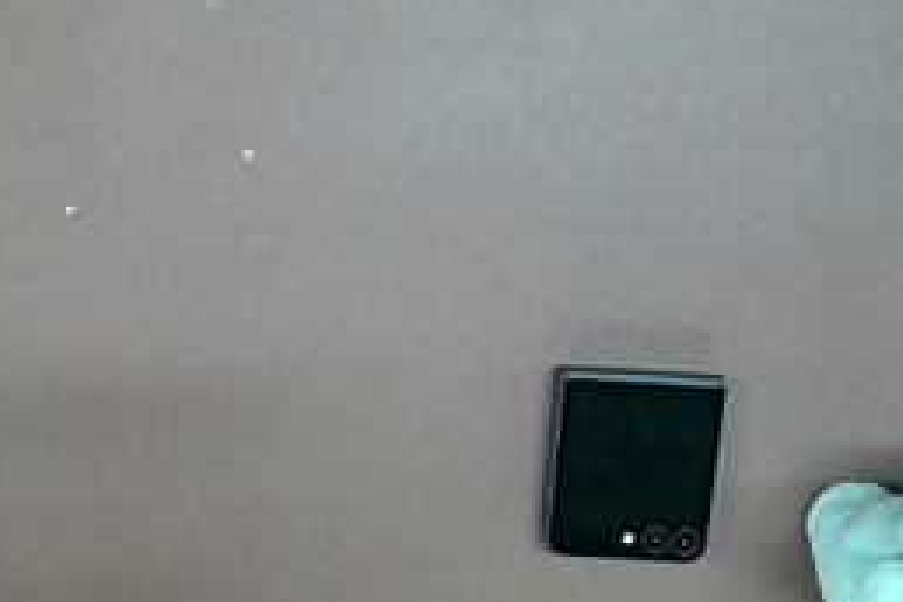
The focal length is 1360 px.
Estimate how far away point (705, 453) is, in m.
0.591
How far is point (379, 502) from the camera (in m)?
0.607
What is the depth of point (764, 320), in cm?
58.3
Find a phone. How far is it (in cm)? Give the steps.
Location: (635, 463)
Opposite edges: (628, 556), (640, 368)
Size in the image = √((640 − 628)² + (556 − 368)²) = 188 px
Actual size ≈ 8.4 cm
Depth = focal length × actual size ÷ size in the image = 1360 × 8.4 ÷ 188 = 60.8 cm
